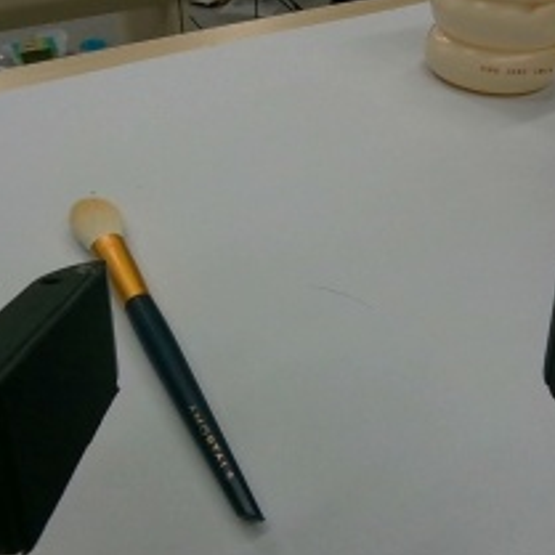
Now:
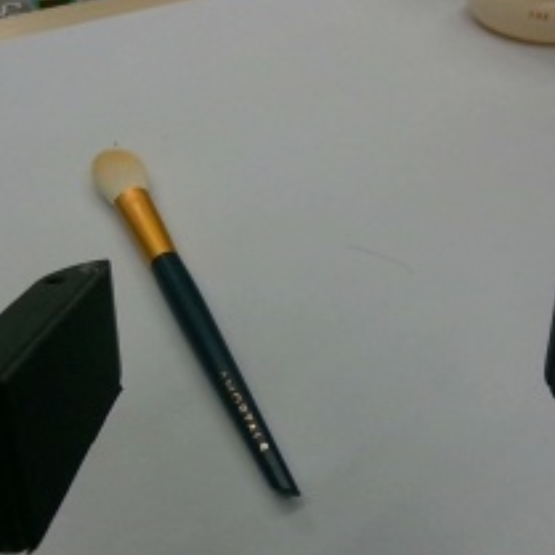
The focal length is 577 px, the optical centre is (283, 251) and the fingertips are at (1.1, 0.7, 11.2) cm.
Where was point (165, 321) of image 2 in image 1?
[138, 360]
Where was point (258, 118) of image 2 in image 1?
[230, 166]
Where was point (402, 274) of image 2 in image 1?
[364, 312]
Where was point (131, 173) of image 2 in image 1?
[107, 220]
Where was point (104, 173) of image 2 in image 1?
[82, 220]
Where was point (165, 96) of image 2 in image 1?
[142, 147]
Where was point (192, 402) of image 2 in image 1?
[163, 435]
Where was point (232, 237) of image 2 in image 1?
[203, 279]
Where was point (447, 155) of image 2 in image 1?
[406, 199]
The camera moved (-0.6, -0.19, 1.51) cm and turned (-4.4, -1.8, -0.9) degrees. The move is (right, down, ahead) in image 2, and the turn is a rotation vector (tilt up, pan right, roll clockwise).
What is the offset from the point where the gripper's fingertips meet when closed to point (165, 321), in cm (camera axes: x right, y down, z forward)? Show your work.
In image 1: (138, 360)
Lens distortion: small
Corrected for the turn = (138, 360) rotated by (4.4, 1.8, 0.9) degrees = (157, 312)
Shift in y = 312 - 321 = -9 px, too small to triangulate
Depth by eye ~ 21.2 cm
Right of the camera = (x - centre x) * depth / focal length = (165 - 283) * 21.2 / 577 = -4.3 cm
Down from the camera = (y - centre y) * depth / focal length = (321 - 251) * 21.2 / 577 = 2.6 cm
Offset = (right, down, depth) - fingertips = (-4.3, 2.6, 21.2) - (1.1, 0.7, 11.2) = (-5.4, 1.9, 10.0) cm
Between the fingers? no
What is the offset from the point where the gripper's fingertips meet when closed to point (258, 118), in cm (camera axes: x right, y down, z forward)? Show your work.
In image 1: (230, 166)
Lens distortion: small
Corrected for the turn = (230, 166) rotated by (4.4, 1.8, 0.9) degrees = (249, 120)
Shift in x = 249 - 258 = -9 px, too small to triangulate
Depth by eye ~ 31.6 cm
Right of the camera = (x - centre x) * depth / focal length = (258 - 283) * 31.6 / 577 = -1.4 cm
Down from the camera = (y - centre y) * depth / focal length = (118 - 251) * 31.6 / 577 = -7.3 cm
Offset = (right, down, depth) - fingertips = (-1.4, -7.3, 31.6) - (1.1, 0.7, 11.2) = (-2.5, -8.0, 20.4) cm
Between the fingers? no
